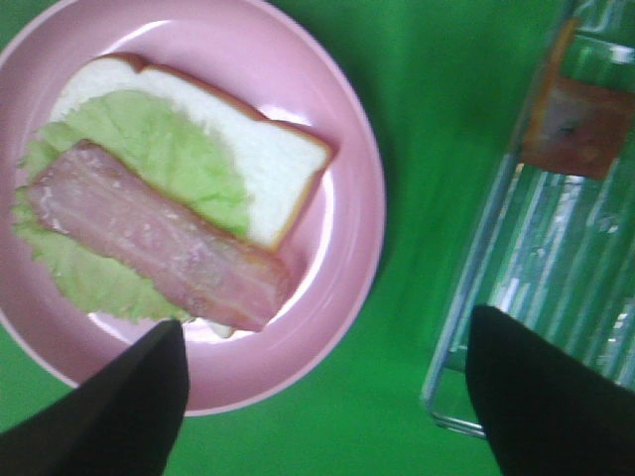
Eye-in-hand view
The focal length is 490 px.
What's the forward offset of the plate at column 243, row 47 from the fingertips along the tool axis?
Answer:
0.151 m
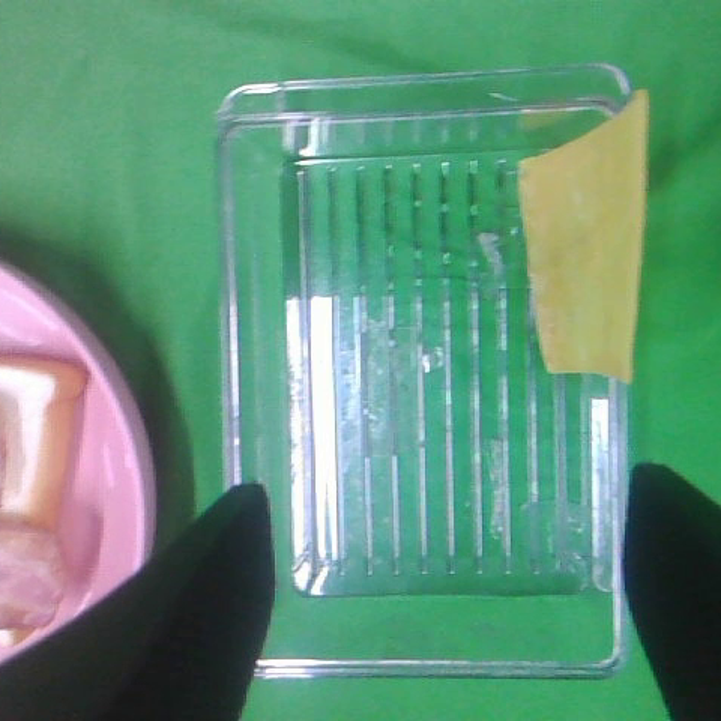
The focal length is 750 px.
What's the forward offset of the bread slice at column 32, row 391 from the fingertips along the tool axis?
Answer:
0.158 m
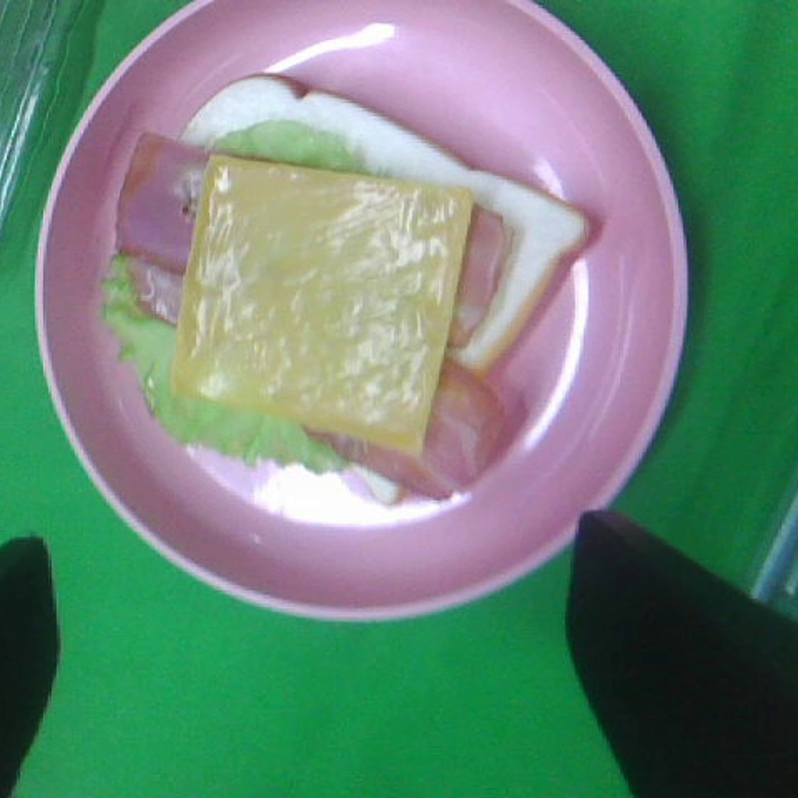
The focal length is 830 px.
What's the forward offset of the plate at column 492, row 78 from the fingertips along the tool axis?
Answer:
0.167 m
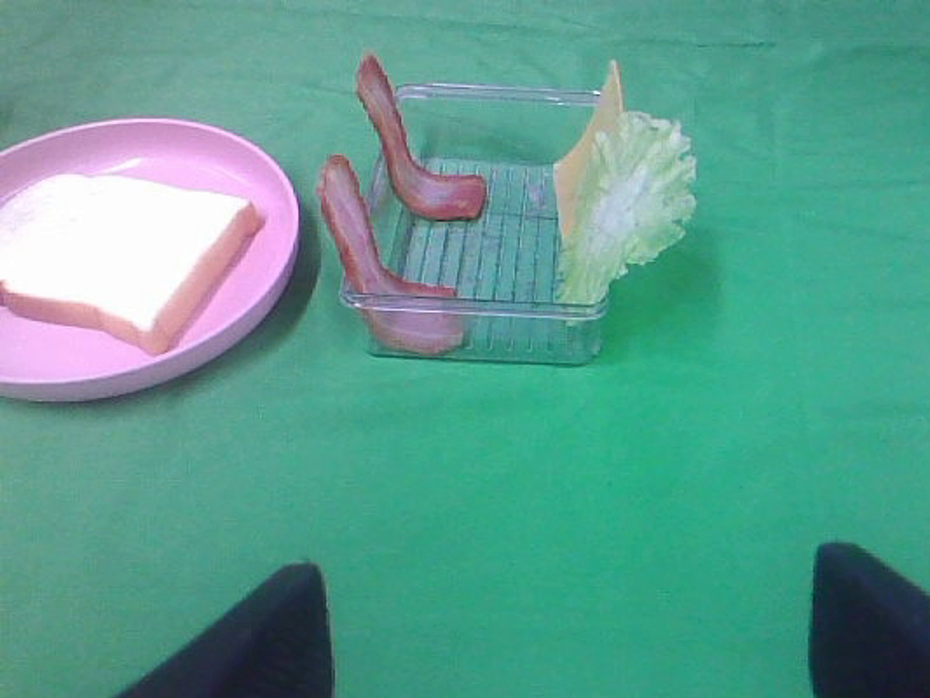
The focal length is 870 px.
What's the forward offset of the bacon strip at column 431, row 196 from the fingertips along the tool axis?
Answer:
0.439 m
